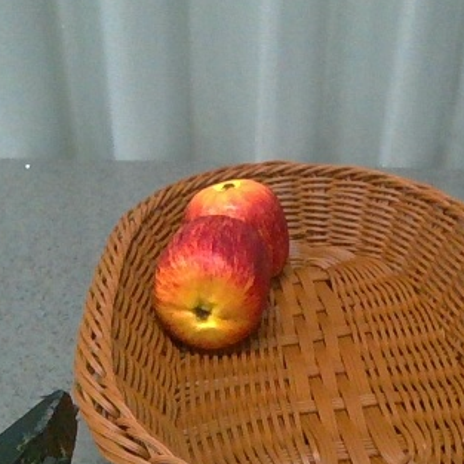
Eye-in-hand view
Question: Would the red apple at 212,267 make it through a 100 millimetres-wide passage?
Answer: Yes

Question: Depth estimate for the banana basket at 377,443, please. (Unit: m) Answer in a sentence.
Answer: The z-distance from the camera to the banana basket at 377,443 is 0.285 metres.

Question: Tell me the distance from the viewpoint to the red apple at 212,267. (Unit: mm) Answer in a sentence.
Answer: The red apple at 212,267 is at a depth of 311 millimetres.

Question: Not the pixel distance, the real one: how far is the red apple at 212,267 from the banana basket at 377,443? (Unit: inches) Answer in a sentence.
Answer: The actual distance between the red apple at 212,267 and the banana basket at 377,443 is close to 4.8 inches.

